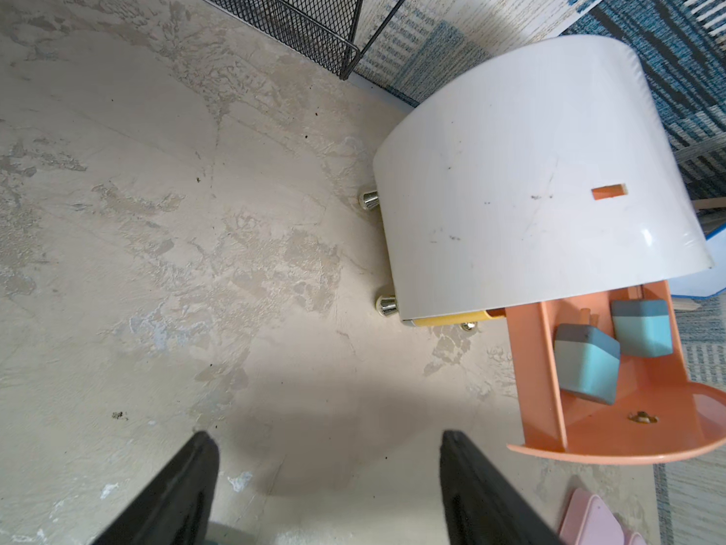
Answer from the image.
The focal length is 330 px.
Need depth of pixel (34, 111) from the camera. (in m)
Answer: 0.254 m from the camera.
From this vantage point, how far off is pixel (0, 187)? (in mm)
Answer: Somewhere near 235 mm.
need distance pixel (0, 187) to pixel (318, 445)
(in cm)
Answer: About 35.2 cm apart.
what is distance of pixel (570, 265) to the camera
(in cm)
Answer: It's about 22.1 cm away.
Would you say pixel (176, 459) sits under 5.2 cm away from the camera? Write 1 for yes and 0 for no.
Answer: 0
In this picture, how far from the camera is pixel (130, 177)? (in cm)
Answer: Roughly 28.5 cm.
